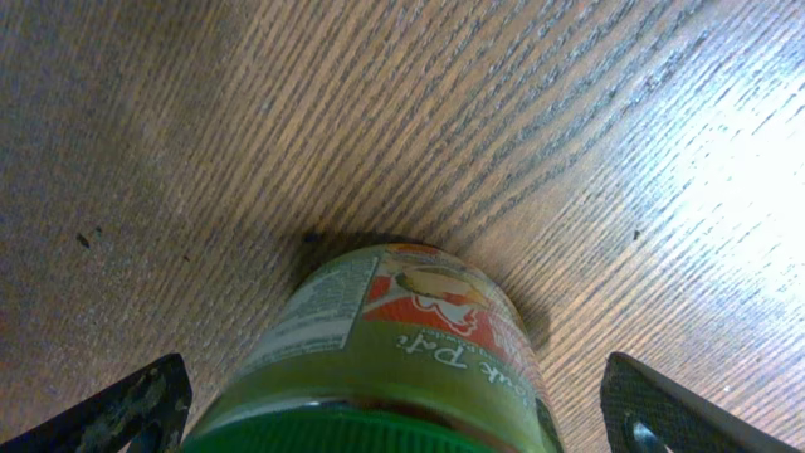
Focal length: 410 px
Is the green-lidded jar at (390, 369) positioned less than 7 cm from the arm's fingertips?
yep
